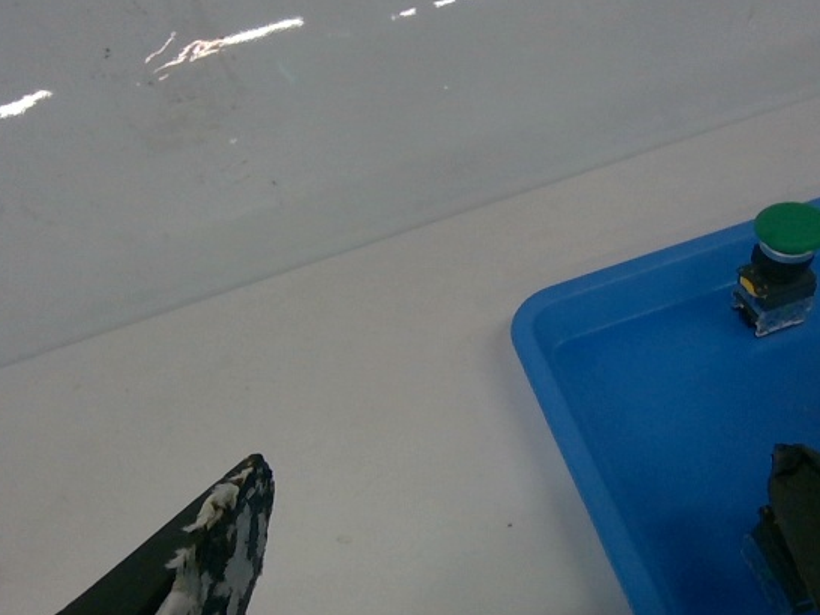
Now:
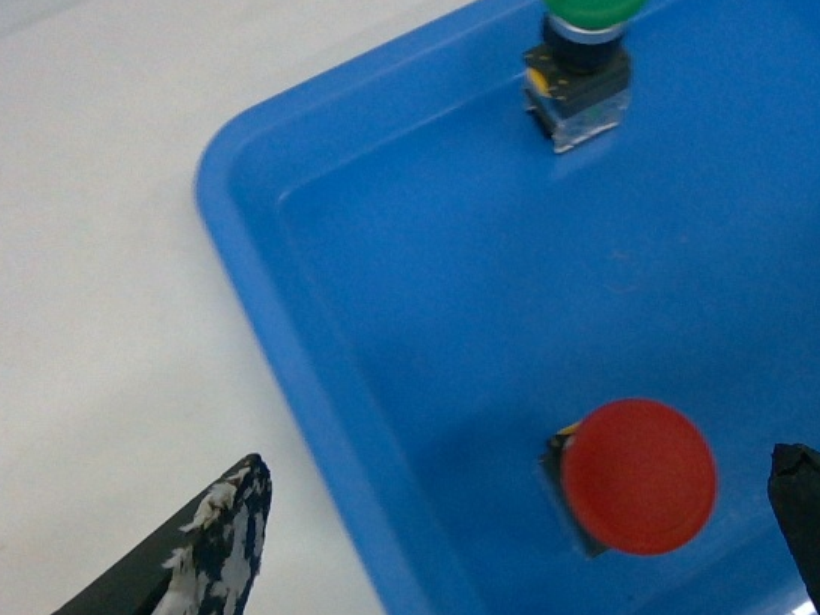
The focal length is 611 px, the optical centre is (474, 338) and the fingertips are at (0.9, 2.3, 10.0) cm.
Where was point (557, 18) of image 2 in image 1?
[766, 246]
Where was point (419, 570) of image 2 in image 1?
[666, 605]
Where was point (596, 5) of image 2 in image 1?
[794, 239]
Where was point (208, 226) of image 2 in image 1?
[517, 353]
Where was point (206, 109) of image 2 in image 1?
[505, 288]
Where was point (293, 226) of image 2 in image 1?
[564, 365]
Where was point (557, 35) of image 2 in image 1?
[765, 256]
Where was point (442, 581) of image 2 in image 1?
out of view
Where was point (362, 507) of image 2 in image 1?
[626, 557]
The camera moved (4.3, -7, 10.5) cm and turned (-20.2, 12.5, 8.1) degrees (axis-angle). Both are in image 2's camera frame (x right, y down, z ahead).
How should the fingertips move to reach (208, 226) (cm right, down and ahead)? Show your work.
Match in image 1: (517, 353)
Lens distortion: small
With the camera's turn undone = (517, 353) rotated by (20.2, -12.5, -8.1) degrees = (366, 132)
Shift in x = 366 - 208 = 158 px
Pixels from centre = 366 - 474 = -108 px
Depth = (focal length * move right - pixels from centre * move ahead) / shift = (611 * 4.3 - (-108) * 10.5) / 158 = (2627.3 - (-1134)) / 158 = 3761.3 / 158 = 23.8 cm
Right of the camera = (x - centre x) * depth / focal length = (208 - 474) * 23.8 / 611 = -10.4 cm
Down from the camera = (y - centre y) * depth / focal length = (226 - 338) * 23.8 / 611 = -4.4 cm
From the fingertips = (right, down, depth) - fingertips = (-10.4, -4.4, 23.8) - (0.9, 2.3, 10.0) = (-11.3, -6.7, 13.8) cm
Between the fingers? no
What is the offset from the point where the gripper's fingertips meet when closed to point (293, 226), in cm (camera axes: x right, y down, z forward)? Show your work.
Match in image 1: (564, 365)
Lens distortion: small
With the camera's turn undone = (564, 365) rotated by (20.2, -12.5, -8.1) degrees = (417, 140)
Shift in x = 417 - 293 = 124 px
Pixels from centre = 417 - 474 = -57 px
Depth = (focal length * move right - pixels from centre * move ahead) / shift = (611 * 4.3 - (-57) * 10.5) / 124 = (2627.3 - (-598.5)) / 124 = 3225.8 / 124 = 26.0 cm
Right of the camera = (x - centre x) * depth / focal length = (293 - 474) * 26.0 / 611 = -7.7 cm
Down from the camera = (y - centre y) * depth / focal length = (226 - 338) * 26.0 / 611 = -4.8 cm
From the fingertips = (right, down, depth) - fingertips = (-7.7, -4.8, 26.0) - (0.9, 2.3, 10.0) = (-8.6, -7.1, 16.0) cm
Between the fingers? no
